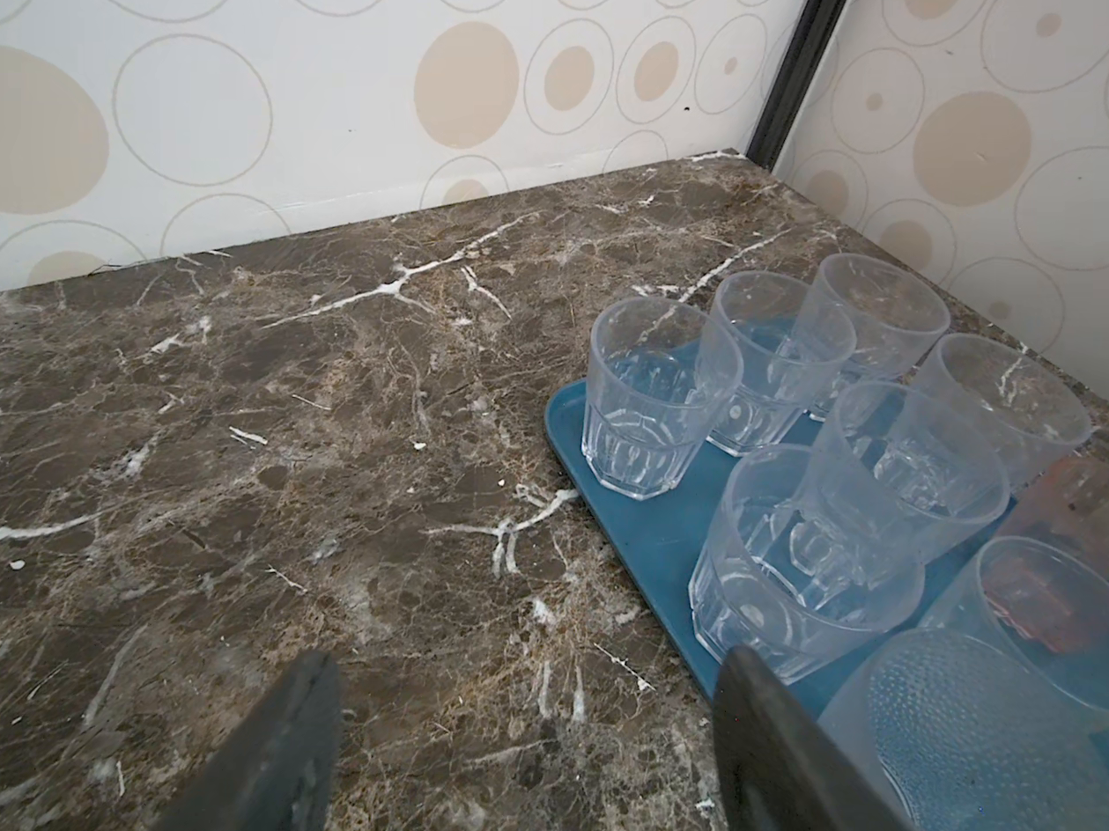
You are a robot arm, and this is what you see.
Input: What's the grasp width for the frosted tumbler @ (661, 353)? [centimetres]
Output: A grasp on the frosted tumbler @ (661, 353) requires a jaw opening of about 7.5 centimetres.
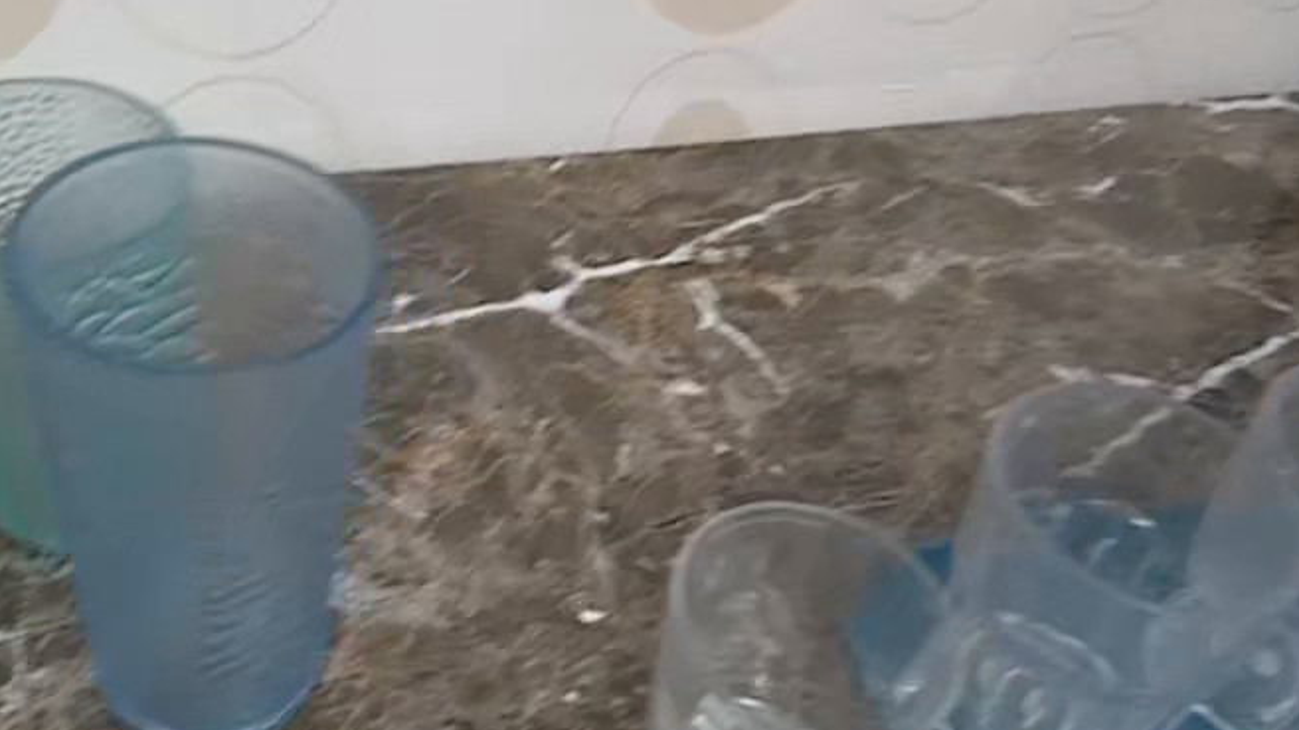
Input: What's the grasp width for the blue tumbler @ (178, 420)? [centimetres]
Output: A grasp on the blue tumbler @ (178, 420) requires a jaw opening of about 7.3 centimetres.
